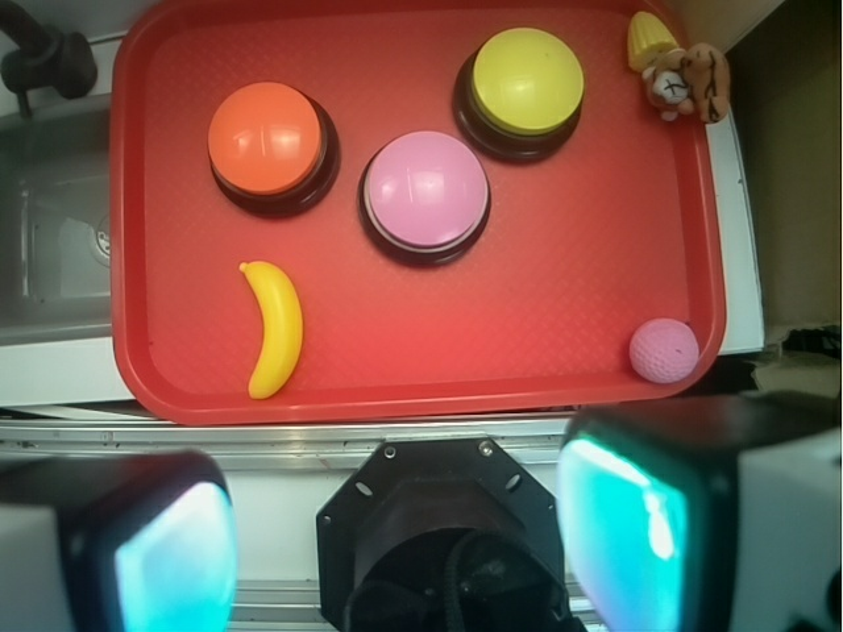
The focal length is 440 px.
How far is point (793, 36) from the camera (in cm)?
24.2
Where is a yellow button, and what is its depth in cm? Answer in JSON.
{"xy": [527, 82], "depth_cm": 26.4}
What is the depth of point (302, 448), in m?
0.284
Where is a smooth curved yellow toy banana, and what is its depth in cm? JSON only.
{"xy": [277, 329], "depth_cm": 27.1}
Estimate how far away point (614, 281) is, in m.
0.295
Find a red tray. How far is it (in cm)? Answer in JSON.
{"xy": [553, 302], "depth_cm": 29.4}
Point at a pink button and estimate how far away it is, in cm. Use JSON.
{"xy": [427, 191], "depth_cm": 26.3}
